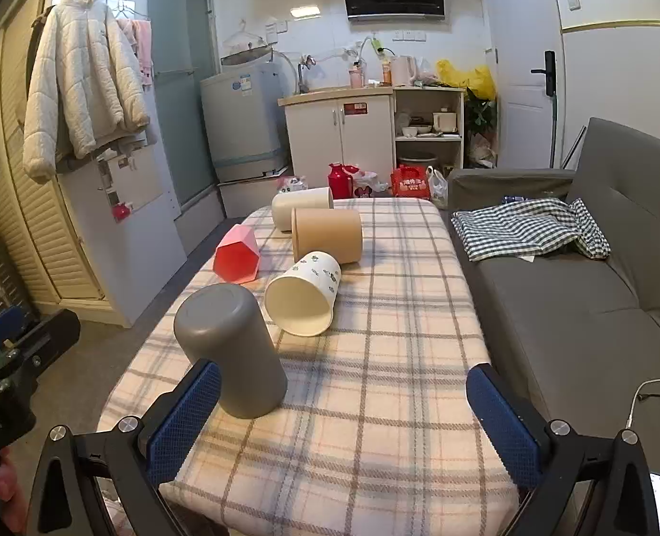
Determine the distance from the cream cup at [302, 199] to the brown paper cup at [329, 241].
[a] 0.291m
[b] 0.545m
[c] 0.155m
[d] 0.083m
c
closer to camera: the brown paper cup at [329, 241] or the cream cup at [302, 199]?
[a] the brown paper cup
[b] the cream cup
a
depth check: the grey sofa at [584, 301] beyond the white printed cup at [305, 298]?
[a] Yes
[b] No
a
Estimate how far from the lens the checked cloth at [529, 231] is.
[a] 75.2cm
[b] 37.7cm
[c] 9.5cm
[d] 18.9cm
a
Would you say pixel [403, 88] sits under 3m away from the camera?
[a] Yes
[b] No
a
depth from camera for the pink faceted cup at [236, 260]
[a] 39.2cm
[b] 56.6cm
a
